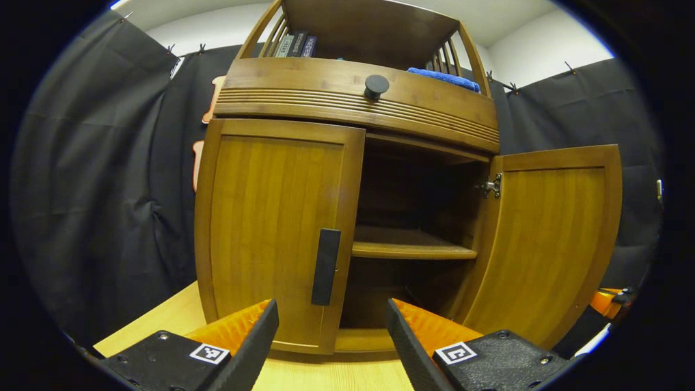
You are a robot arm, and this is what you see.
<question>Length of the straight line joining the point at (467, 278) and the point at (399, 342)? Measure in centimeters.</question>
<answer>39.3 cm.</answer>
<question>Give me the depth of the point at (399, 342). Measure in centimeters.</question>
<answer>10.4 cm.</answer>
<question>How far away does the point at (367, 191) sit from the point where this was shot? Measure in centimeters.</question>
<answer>69.5 cm.</answer>
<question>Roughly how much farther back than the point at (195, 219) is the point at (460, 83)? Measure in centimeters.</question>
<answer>7.2 cm.</answer>
